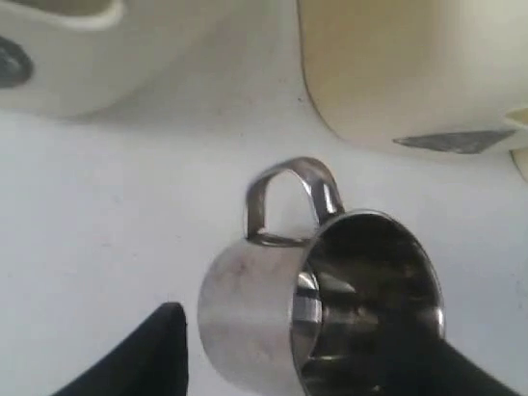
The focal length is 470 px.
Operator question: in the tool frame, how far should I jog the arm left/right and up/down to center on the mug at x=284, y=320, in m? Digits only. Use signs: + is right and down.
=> (0.002, 0.026)
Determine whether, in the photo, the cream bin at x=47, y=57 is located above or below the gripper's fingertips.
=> above
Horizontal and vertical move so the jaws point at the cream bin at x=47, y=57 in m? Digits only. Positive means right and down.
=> (-0.068, -0.064)
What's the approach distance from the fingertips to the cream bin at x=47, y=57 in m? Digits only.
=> 0.046
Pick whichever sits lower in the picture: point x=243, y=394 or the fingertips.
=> point x=243, y=394
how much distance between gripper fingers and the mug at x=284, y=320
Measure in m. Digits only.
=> 0.053
